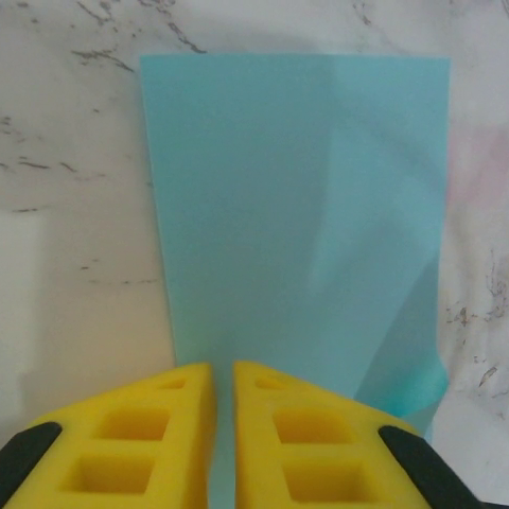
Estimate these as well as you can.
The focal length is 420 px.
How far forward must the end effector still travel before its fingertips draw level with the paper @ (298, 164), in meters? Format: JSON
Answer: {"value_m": 0.026}
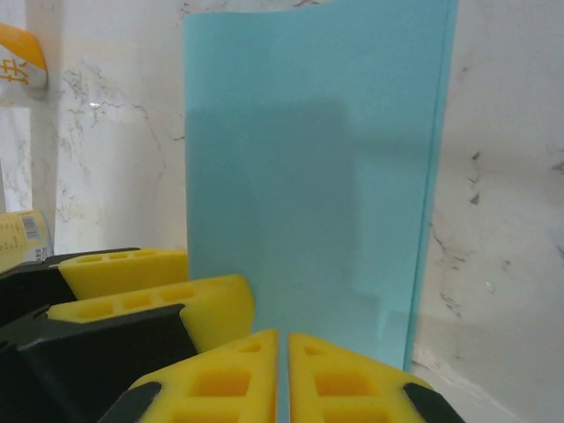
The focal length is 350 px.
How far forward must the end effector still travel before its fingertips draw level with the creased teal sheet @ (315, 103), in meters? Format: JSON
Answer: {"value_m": 0.044}
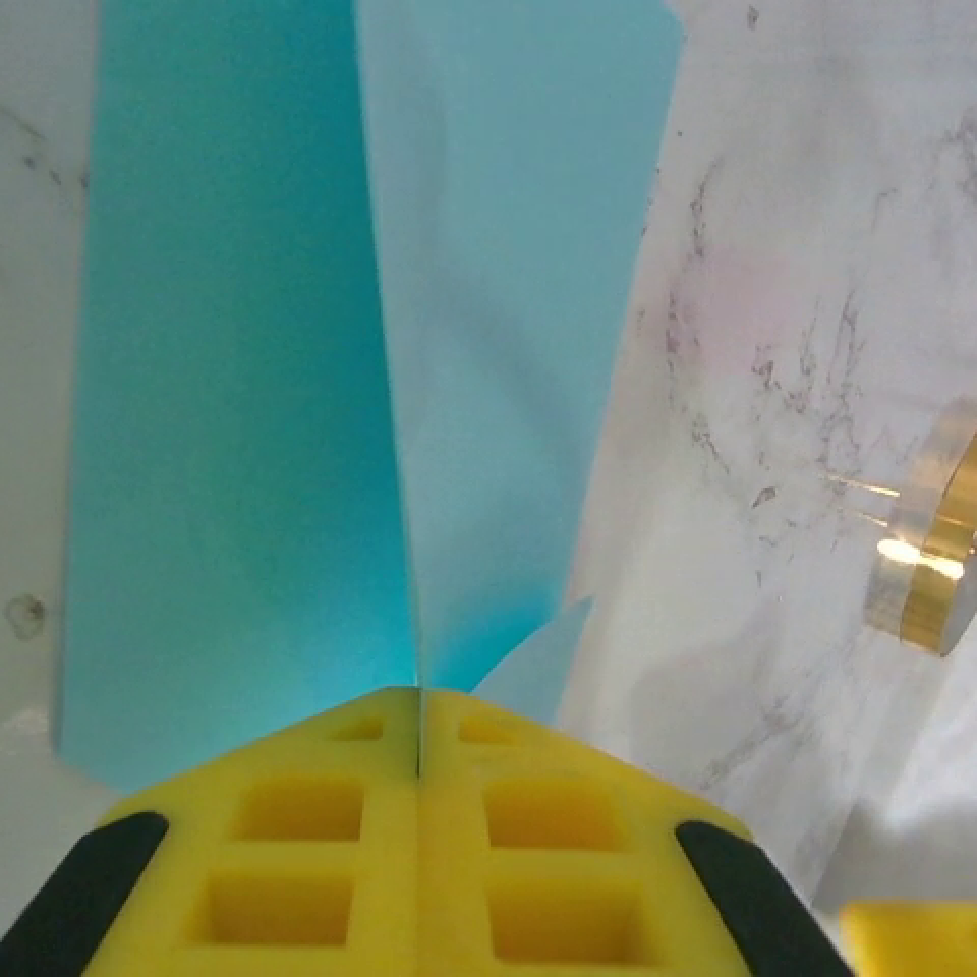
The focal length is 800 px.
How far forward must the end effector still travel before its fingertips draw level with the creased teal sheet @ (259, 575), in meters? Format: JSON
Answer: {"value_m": 0.017}
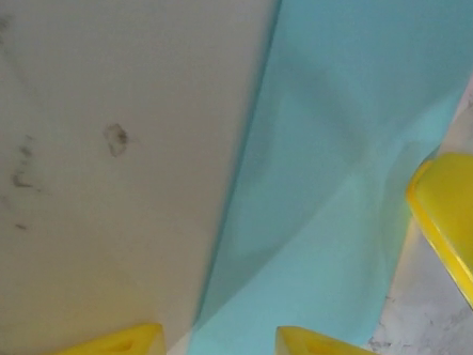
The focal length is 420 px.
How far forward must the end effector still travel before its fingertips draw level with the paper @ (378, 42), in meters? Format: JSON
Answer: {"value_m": 0.046}
